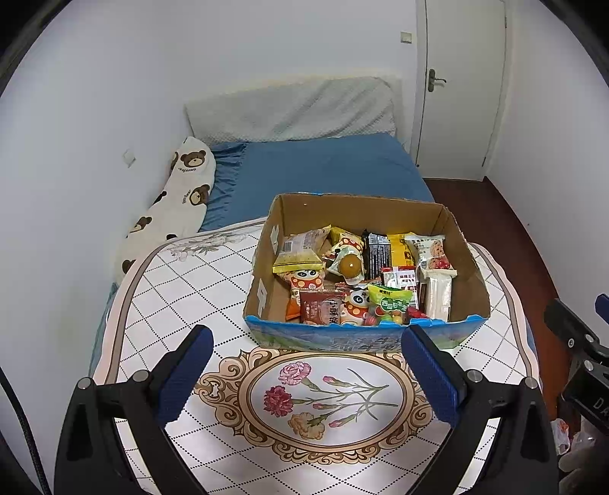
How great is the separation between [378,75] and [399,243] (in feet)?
4.74

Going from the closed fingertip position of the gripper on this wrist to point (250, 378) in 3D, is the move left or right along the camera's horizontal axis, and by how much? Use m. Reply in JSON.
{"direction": "left", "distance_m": 0.079}

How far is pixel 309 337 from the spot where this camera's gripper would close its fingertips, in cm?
16.0

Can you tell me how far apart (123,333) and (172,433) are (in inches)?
8.19

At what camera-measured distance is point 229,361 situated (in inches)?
12.23

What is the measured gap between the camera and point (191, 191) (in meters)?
1.13

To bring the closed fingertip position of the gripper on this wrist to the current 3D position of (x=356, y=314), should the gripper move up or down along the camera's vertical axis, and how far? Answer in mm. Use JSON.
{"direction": "down", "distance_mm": 52}

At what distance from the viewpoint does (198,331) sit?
95mm

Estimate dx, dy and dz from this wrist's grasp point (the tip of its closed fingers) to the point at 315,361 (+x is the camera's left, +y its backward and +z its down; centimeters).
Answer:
(-1.6, -18.8, 11.8)

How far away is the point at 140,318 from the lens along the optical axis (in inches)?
13.55

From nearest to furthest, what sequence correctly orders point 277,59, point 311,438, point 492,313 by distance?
point 311,438 < point 492,313 < point 277,59

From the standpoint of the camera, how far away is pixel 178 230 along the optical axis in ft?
3.23

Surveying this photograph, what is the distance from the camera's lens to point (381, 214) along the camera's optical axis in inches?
16.70

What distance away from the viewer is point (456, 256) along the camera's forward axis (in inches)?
13.68

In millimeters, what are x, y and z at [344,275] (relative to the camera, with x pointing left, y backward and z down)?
(-64, -377, 30)

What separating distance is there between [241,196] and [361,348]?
1.04 m

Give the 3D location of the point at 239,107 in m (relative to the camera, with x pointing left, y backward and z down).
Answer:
(0.447, -1.322, -1.018)

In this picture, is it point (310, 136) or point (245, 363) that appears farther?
point (310, 136)

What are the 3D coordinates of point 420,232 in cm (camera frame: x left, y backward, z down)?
(-23.9, -44.2, -5.1)

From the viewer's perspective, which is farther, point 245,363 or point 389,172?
point 389,172

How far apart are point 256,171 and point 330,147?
1.624ft

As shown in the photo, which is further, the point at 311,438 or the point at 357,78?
the point at 357,78

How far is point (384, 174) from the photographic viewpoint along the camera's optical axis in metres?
1.16

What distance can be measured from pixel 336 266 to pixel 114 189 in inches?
43.07

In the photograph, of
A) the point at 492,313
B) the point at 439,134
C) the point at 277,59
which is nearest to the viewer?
the point at 492,313

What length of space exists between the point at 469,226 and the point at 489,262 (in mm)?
1279

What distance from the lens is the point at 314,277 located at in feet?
1.21
